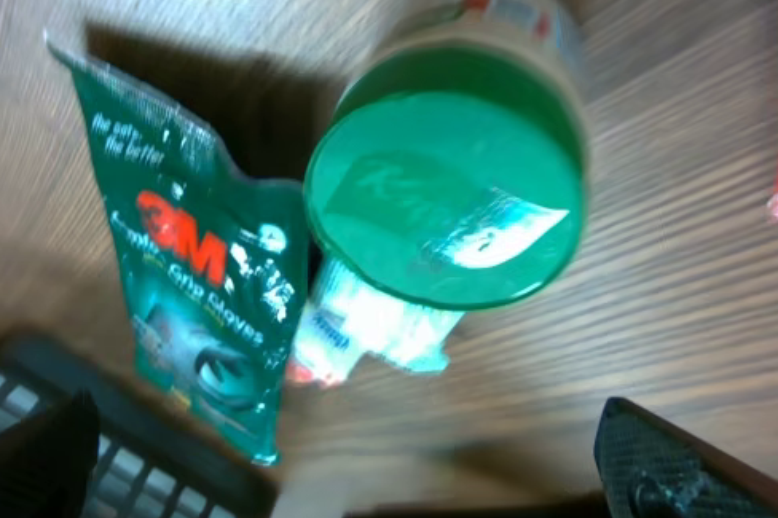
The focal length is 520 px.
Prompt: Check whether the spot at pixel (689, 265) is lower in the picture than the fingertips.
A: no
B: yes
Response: A

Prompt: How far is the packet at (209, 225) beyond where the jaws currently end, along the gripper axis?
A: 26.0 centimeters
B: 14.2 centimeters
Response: B

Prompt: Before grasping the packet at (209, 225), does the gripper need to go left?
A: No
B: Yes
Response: B

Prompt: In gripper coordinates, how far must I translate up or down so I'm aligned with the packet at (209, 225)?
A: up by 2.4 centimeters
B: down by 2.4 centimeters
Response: B

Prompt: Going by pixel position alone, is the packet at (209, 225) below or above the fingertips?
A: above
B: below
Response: A

